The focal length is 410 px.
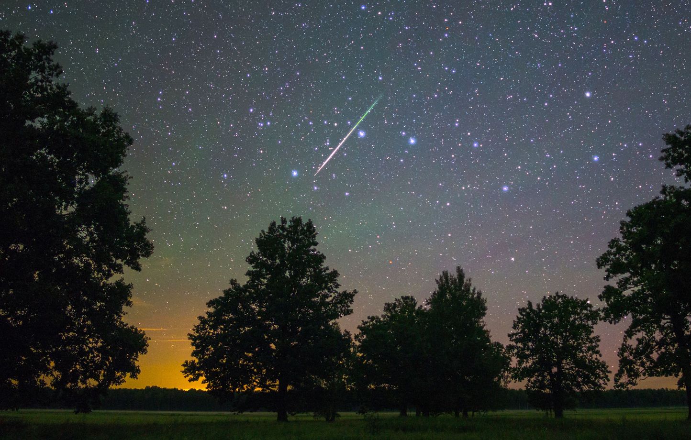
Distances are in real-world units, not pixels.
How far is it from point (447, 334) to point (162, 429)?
1258 inches

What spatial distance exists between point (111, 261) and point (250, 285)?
16873 mm

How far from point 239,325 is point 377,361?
50.6 feet

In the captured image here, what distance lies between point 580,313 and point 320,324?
4171cm

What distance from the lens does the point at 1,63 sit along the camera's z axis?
65.0ft

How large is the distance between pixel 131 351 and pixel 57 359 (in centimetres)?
368

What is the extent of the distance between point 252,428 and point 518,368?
4471 cm

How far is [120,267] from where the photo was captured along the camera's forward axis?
80.2 feet

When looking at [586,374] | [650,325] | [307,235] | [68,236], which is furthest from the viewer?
[586,374]

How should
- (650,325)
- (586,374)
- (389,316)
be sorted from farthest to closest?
(389,316) > (586,374) > (650,325)

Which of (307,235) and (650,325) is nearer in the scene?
(650,325)

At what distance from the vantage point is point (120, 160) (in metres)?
23.1

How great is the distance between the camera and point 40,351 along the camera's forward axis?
2200 centimetres

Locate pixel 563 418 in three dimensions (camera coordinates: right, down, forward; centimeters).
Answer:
(2292, 2086, 4309)

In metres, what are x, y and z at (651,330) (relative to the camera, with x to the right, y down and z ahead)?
(23.85, 8.58, 31.89)

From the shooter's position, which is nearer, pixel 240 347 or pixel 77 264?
pixel 77 264

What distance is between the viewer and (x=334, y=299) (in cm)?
4062

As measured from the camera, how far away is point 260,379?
36.1m

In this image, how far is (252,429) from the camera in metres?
22.2

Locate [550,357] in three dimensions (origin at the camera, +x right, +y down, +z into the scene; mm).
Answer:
(27629, 18602, 55219)

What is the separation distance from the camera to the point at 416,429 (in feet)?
75.2

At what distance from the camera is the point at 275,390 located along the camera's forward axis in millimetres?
37344

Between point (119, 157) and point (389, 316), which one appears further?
point (389, 316)
